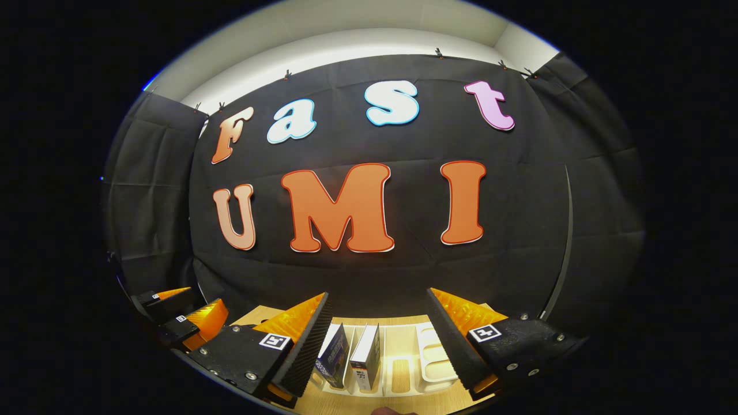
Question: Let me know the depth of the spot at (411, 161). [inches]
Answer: 19.8

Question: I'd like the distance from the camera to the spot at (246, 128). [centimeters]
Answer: 55.7

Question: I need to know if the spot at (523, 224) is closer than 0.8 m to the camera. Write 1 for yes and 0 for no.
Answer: 1

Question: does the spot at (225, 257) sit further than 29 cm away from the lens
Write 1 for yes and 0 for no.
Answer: 1

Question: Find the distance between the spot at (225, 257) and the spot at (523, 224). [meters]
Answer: 1.255

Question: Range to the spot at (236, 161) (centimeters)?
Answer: 55.9

